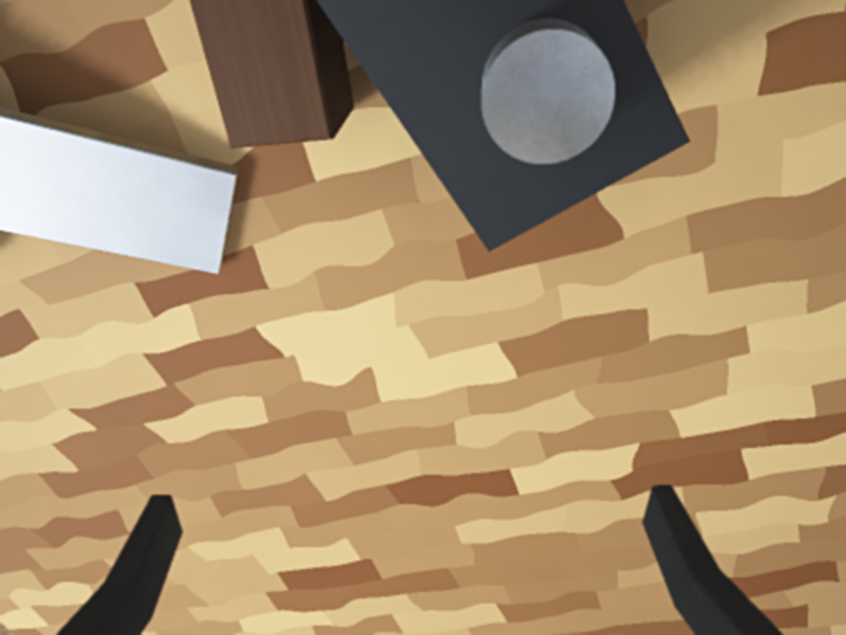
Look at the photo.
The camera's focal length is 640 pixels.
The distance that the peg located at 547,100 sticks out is 16 millimetres.
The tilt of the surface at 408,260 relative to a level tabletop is 0°.
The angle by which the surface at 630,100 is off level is 0°.
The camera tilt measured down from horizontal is 57°.
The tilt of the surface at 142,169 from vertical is 78°.
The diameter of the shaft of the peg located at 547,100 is 32 millimetres.
